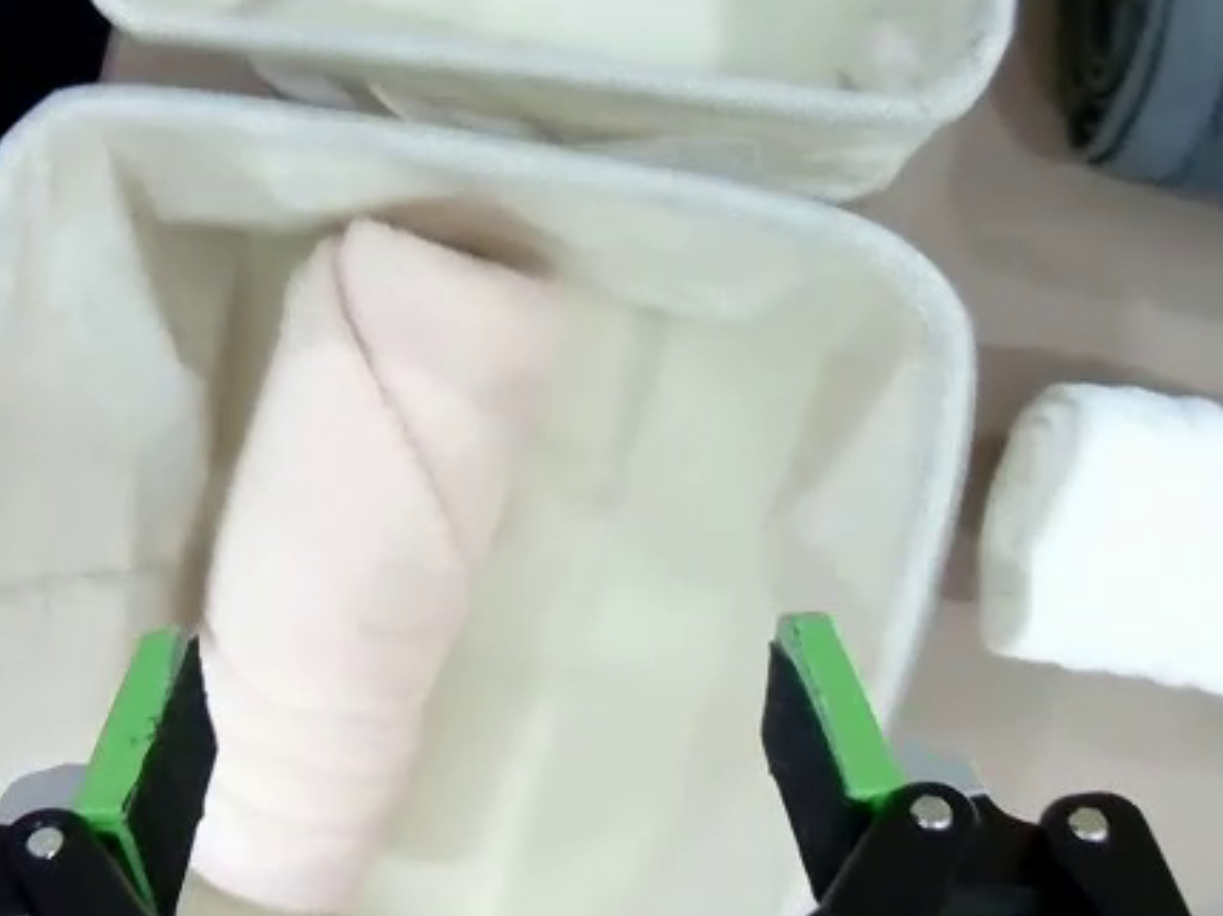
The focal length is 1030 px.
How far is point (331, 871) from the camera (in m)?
0.29
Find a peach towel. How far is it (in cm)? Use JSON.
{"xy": [374, 553], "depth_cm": 26.8}
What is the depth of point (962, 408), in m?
0.19
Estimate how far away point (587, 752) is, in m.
0.33
